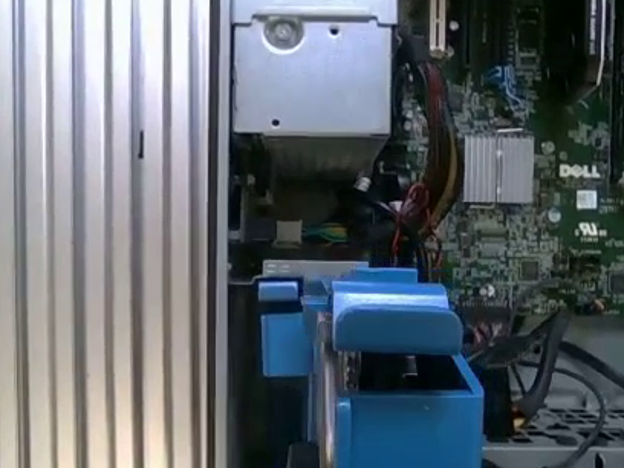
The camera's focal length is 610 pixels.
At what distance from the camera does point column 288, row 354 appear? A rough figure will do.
25 centimetres

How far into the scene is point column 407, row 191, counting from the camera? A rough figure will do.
35 centimetres

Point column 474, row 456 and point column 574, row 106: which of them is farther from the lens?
point column 574, row 106

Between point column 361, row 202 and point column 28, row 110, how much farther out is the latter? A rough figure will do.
7 centimetres

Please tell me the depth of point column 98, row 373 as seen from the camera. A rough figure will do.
39 centimetres

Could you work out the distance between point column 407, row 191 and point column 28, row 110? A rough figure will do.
25 centimetres

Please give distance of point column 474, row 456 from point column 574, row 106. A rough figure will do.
35 centimetres

